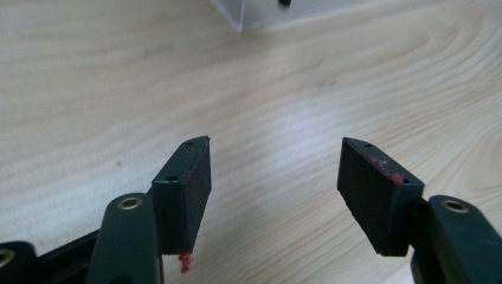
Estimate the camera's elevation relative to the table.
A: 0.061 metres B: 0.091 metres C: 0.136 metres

C

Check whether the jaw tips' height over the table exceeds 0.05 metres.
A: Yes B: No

B

